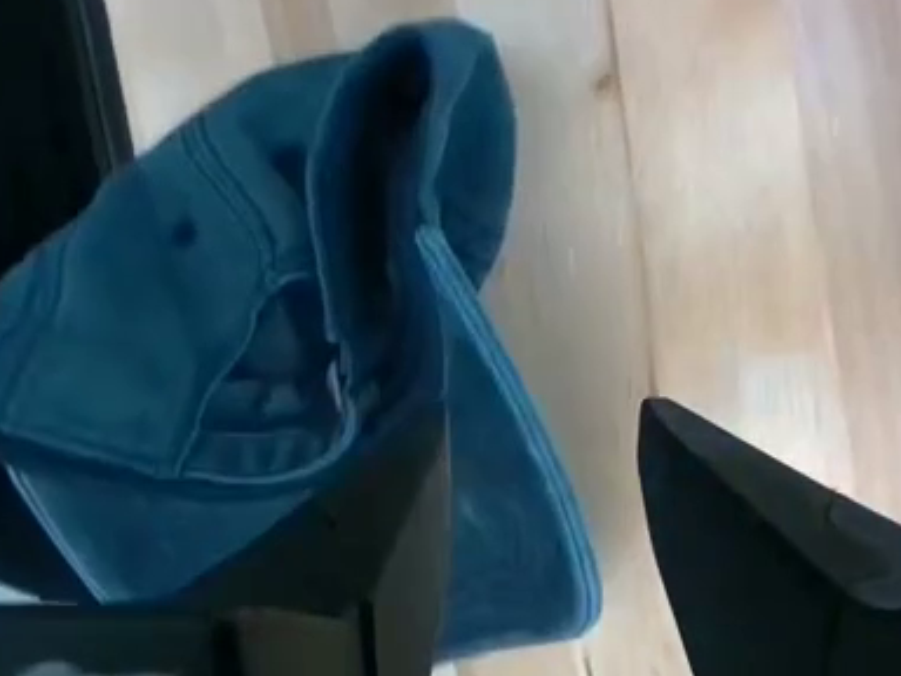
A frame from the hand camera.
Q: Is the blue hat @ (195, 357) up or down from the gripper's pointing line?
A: down
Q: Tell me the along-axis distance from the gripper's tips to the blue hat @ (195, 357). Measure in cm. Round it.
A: 13 centimeters
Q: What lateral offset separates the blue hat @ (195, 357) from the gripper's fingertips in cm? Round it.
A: left 11 centimeters
